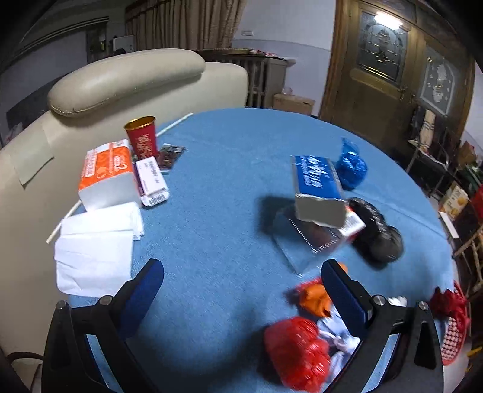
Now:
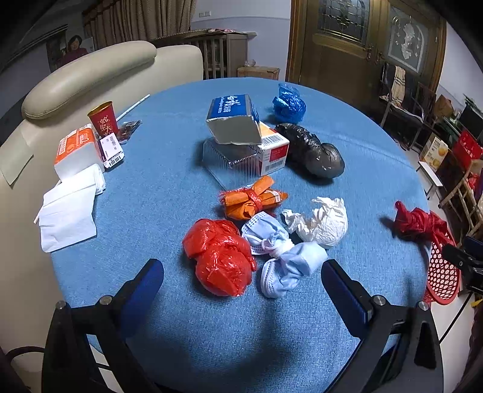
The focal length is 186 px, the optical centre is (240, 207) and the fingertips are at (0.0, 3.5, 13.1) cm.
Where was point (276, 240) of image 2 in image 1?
[348, 338]
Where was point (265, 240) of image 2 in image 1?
[338, 338]
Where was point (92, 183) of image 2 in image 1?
[128, 227]
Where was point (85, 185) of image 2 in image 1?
[119, 228]
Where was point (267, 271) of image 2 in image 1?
[335, 363]
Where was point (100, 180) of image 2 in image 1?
[138, 225]
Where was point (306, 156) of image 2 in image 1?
[375, 241]
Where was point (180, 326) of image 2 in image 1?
out of view
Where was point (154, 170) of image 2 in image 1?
[209, 226]
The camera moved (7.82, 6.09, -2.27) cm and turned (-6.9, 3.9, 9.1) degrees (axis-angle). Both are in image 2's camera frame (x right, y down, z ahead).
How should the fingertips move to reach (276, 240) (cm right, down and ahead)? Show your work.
In image 1: (348, 338)
Lens distortion: too large to triangulate
Estimated depth ≈ 16.3 cm
Right of the camera = (x - centre x) × depth / focal length = (276 - 240) × 16.3 / 186 = 3.2 cm
Down from the camera = (y - centre y) × depth / focal length = (240 - 207) × 16.3 / 186 = 2.9 cm
Offset = (right, down, depth) - fingertips = (3.2, 2.9, 16.3) - (0.0, 3.5, 13.1) = (3.2, -0.6, 3.2) cm
Would the fingertips close on that exact spot? no
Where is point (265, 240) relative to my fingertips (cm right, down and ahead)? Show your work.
In image 1: (338, 338)
Lens distortion: too large to triangulate
Estimated depth ≈ 16.4 cm
Right of the camera = (x - centre x) × depth / focal length = (265 - 240) × 16.4 / 186 = 2.2 cm
Down from the camera = (y - centre y) × depth / focal length = (240 - 207) × 16.4 / 186 = 2.9 cm
Offset = (right, down, depth) - fingertips = (2.2, 2.9, 16.4) - (0.0, 3.5, 13.1) = (2.2, -0.6, 3.3) cm
Would the fingertips close on that exact spot? no
